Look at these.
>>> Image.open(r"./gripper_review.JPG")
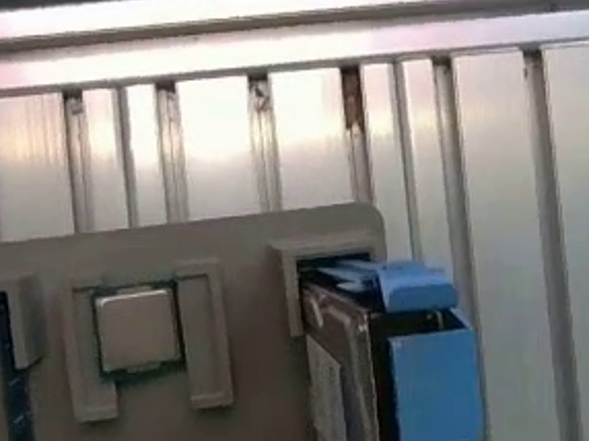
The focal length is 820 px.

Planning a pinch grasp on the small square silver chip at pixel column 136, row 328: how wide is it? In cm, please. 3.1
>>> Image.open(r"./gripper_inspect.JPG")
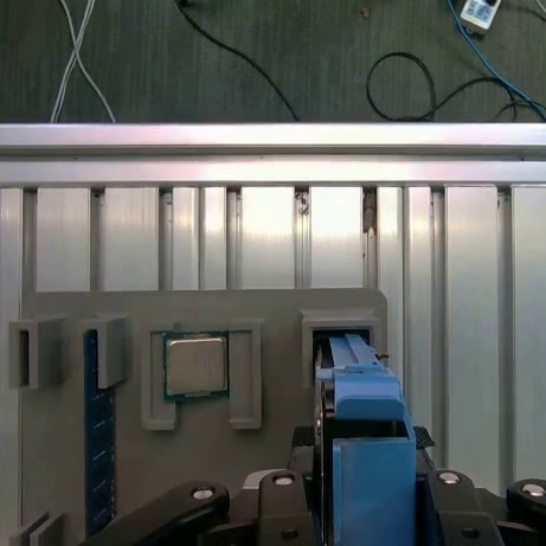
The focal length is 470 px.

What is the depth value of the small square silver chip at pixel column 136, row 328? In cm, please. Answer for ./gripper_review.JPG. 33.1
